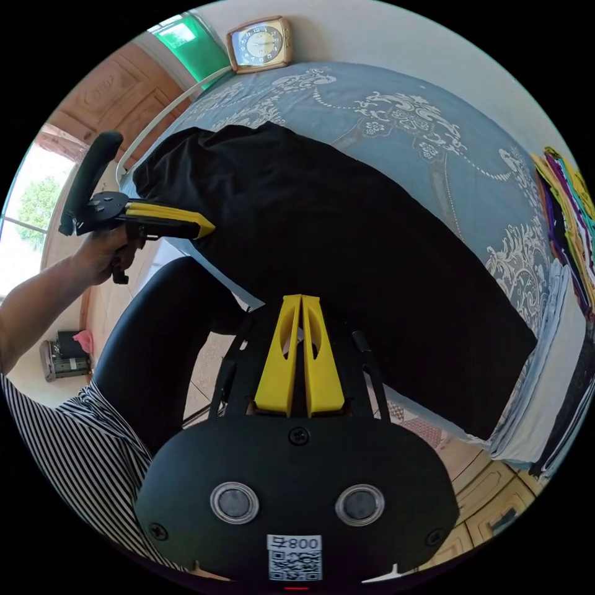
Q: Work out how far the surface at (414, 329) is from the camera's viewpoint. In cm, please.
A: About 15.2 cm from the camera.
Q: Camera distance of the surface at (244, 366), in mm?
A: 72 mm from the camera.
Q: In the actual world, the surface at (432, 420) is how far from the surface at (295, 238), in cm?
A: I get 27.8 cm.
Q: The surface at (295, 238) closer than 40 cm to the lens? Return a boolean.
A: true
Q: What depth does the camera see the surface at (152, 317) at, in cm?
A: 21.3 cm or so.
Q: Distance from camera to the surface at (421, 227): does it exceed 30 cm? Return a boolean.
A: false
